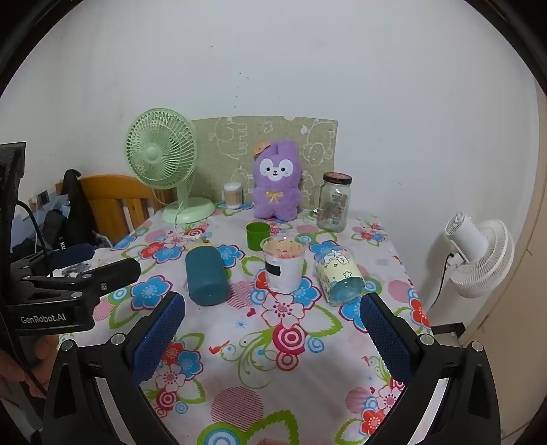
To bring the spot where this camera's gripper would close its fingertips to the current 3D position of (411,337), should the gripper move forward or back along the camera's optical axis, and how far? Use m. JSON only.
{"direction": "back", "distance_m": 0.064}

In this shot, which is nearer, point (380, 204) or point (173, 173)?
point (173, 173)

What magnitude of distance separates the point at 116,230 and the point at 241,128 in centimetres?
75.3

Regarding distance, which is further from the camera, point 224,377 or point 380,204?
point 380,204

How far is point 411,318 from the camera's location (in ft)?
0.89

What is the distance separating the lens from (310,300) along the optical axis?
0.32 metres

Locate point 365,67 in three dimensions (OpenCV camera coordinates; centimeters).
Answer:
(26.7, -47.5, 42.0)

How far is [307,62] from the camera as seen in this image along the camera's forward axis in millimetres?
444

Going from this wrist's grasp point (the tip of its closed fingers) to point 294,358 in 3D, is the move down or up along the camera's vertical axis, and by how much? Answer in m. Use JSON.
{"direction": "down", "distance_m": 0.121}

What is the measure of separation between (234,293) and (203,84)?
60.8cm

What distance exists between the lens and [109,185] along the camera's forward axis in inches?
26.82

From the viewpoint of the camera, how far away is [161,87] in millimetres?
515

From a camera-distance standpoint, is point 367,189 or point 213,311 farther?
point 367,189

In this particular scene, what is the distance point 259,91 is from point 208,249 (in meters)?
0.47

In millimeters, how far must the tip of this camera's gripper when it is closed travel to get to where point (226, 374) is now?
166

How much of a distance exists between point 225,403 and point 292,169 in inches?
20.68

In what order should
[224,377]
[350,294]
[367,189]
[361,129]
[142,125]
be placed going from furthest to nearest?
[367,189] → [361,129] → [142,125] → [350,294] → [224,377]

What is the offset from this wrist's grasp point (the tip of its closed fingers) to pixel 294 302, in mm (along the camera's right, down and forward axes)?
(34, 72, 192)

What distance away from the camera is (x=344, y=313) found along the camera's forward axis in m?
0.30

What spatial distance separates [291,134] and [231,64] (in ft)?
0.97

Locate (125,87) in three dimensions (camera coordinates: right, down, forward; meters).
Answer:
(-0.565, -0.563, 0.508)

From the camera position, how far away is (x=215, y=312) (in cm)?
29.8

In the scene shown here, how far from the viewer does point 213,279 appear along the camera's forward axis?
0.967 ft

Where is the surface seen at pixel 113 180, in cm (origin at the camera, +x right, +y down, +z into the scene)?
(-65.6, -22.0, 66.9)

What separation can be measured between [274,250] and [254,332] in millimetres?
125

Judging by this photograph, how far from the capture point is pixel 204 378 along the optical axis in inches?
7.93

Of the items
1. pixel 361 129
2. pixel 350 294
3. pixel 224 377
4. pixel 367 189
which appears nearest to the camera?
pixel 224 377
